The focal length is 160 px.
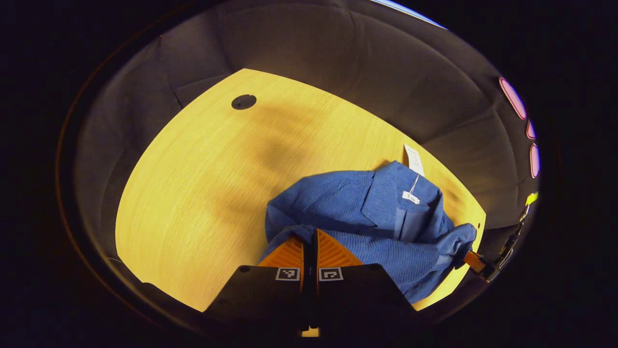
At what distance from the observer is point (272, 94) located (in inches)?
12.20

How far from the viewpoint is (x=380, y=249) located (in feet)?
0.514

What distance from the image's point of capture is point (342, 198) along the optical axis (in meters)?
0.239

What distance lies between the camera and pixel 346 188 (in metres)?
0.245

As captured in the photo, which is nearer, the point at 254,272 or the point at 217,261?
the point at 254,272

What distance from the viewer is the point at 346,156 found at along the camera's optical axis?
0.279 meters

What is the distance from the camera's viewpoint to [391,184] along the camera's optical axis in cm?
25.9

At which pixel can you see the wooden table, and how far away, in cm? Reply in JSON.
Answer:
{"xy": [203, 183], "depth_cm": 21.9}

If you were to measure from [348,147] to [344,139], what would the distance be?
20 millimetres

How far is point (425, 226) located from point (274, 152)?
1.126 feet

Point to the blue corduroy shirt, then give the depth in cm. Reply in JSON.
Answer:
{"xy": [372, 217], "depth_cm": 23.4}

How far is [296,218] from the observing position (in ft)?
0.706

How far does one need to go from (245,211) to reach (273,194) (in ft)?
0.173

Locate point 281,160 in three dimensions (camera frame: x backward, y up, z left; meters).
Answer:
(-0.255, 0.034, 0.047)

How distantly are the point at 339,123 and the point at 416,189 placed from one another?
0.752 feet

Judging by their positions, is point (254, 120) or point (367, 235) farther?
point (254, 120)

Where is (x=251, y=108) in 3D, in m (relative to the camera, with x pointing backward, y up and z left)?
(-0.286, 0.168, 0.124)

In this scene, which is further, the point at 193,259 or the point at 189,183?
the point at 189,183

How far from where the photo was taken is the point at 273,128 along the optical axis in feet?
0.905
